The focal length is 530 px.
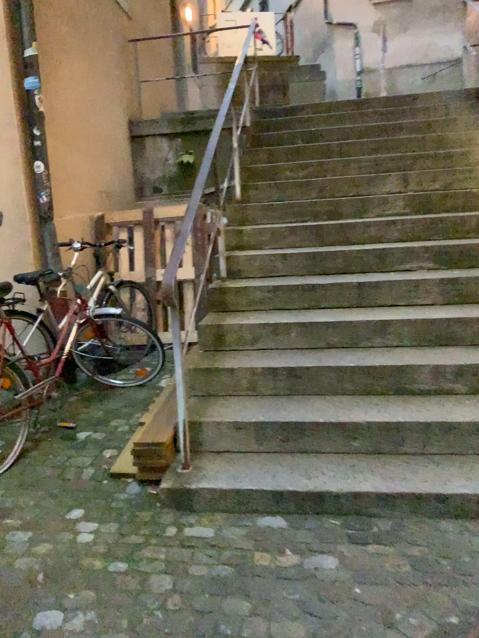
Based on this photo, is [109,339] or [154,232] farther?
[154,232]

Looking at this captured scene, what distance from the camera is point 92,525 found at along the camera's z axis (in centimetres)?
220

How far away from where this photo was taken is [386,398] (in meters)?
2.58

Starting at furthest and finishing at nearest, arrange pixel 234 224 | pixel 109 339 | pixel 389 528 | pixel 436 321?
pixel 234 224
pixel 109 339
pixel 436 321
pixel 389 528

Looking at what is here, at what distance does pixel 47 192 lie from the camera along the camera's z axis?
3750 mm

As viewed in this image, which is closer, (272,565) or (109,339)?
(272,565)

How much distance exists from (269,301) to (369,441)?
1172 mm

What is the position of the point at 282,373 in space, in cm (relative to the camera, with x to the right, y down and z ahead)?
(23, 33, 282)

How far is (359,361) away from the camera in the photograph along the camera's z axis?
2783 mm

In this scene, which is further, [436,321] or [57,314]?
[57,314]

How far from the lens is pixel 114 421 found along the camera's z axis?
3189mm

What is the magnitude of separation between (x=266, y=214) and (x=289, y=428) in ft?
7.16

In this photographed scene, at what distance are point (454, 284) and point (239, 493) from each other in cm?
186

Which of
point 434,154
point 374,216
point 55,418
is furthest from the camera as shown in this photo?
point 434,154

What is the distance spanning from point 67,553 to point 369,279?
2276mm

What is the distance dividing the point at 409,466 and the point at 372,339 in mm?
816

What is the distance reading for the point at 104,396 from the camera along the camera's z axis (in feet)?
11.7

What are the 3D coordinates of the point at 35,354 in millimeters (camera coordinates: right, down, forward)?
(-1309, 270, 3402)

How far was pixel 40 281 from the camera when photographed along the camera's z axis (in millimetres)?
3674

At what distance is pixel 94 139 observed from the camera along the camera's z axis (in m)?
4.62

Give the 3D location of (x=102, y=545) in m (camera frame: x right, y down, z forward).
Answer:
(-0.53, 0.92, 2.07)

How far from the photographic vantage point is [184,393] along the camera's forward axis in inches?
110

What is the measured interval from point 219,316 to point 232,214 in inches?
52.2
